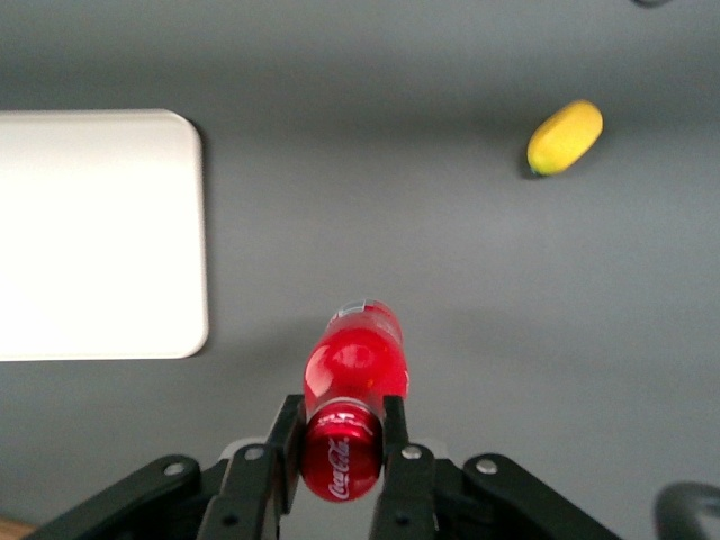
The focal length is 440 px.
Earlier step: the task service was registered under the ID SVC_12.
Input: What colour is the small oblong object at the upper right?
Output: Yellow
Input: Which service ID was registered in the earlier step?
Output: SVC_12
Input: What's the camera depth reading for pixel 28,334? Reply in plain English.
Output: The camera is 18.8 in from pixel 28,334.
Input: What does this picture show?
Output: A black gripper holds a red Coca-Cola bottle above a grey surface, with a white rounded rectangular object on the left and a small yellow oblong object at the upper right.
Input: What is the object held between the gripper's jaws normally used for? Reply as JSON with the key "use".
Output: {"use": "holding a drink"}
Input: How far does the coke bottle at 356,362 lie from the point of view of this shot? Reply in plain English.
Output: Approximately 7.4 in.
